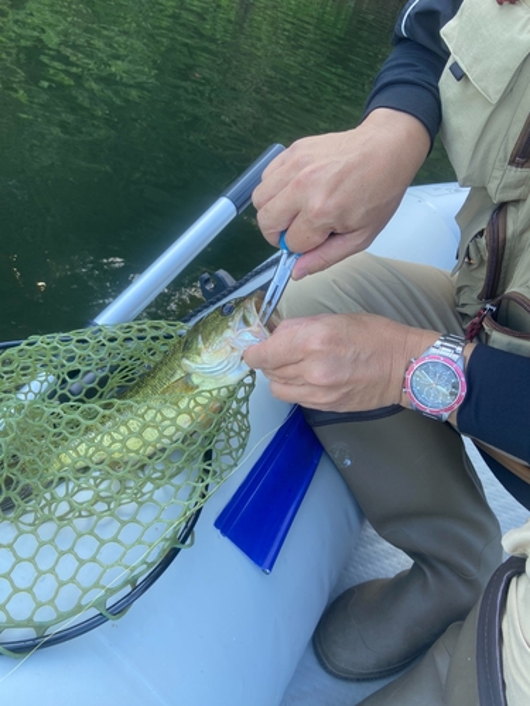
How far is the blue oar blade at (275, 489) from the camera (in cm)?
52.8
